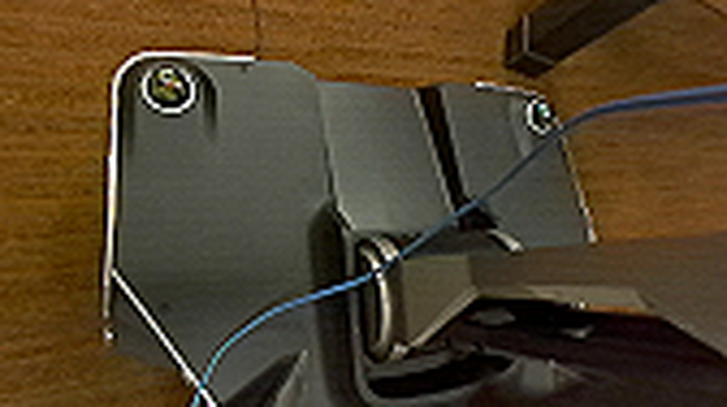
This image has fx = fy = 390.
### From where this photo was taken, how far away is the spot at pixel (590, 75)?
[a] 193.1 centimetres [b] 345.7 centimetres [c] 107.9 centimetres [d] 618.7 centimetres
[c] 107.9 centimetres

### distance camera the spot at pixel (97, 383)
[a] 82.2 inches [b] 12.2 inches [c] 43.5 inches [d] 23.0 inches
[d] 23.0 inches

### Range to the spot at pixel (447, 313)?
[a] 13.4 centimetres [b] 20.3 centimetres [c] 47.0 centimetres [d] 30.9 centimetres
[d] 30.9 centimetres

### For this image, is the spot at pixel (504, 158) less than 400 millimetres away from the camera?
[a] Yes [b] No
[b] No

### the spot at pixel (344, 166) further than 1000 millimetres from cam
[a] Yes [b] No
[b] No

